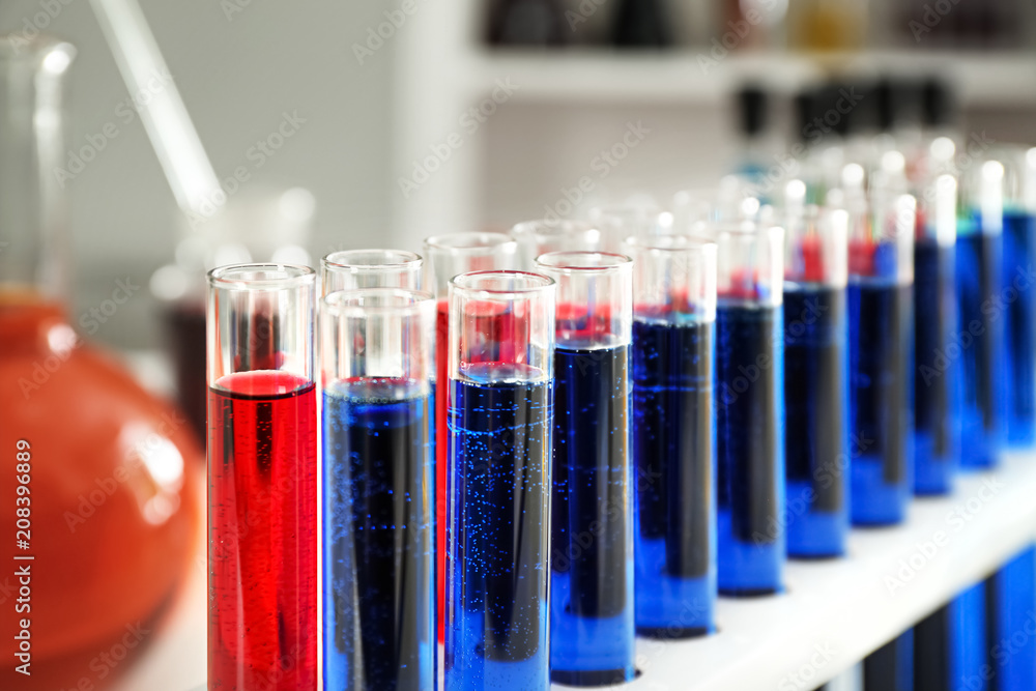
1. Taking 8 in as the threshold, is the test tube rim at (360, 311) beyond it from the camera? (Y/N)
Y
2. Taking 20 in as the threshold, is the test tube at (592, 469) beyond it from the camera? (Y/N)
N
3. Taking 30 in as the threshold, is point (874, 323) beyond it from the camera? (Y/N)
N
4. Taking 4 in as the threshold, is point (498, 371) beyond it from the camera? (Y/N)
Y
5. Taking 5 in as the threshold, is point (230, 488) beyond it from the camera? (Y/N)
Y
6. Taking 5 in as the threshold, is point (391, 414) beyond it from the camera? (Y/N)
Y
